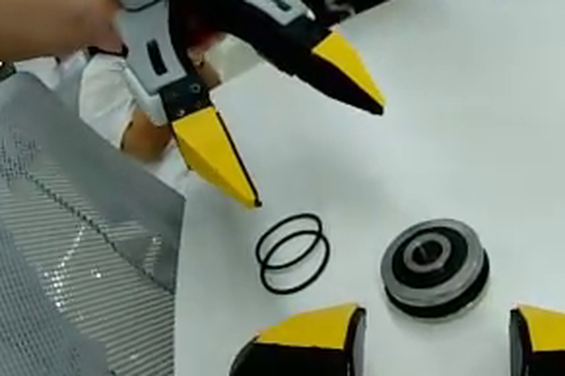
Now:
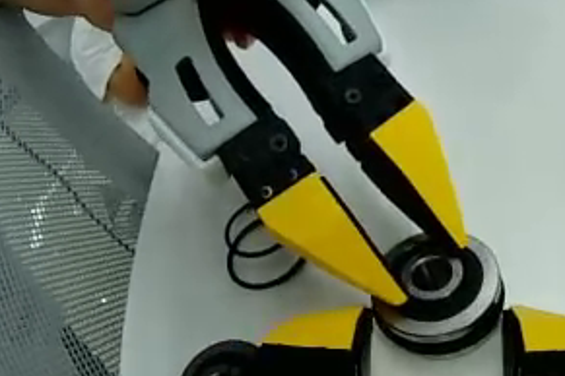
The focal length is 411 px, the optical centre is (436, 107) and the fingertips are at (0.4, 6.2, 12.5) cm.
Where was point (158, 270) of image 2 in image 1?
[199, 295]
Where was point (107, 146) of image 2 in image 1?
[135, 193]
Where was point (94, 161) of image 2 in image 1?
[123, 208]
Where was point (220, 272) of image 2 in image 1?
[254, 285]
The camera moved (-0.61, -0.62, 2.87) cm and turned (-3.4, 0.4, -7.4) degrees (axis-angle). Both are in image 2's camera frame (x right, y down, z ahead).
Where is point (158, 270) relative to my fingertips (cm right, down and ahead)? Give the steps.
Match in image 1: (199, 295)
Lens distortion: too large to triangulate
Depth by eye ≈ 15.7 cm
Right of the camera ≈ -13.7 cm
Down from the camera ≈ 8.0 cm
From the fingertips = (right, down, depth) - fingertips = (-13.7, 8.0, 15.7) - (0.4, 6.2, 12.5) = (-14.1, 1.8, 3.2) cm
Between the fingers? no
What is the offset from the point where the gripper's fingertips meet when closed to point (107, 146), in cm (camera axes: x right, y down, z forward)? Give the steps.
Match in image 1: (135, 193)
Lens distortion: too large to triangulate
Depth by eye ≈ 22.8 cm
Right of the camera ≈ -23.9 cm
Down from the camera ≈ 2.8 cm
From the fingertips = (right, down, depth) - fingertips = (-23.9, 2.8, 22.8) - (0.4, 6.2, 12.5) = (-24.3, -3.4, 10.3) cm
Between the fingers? no
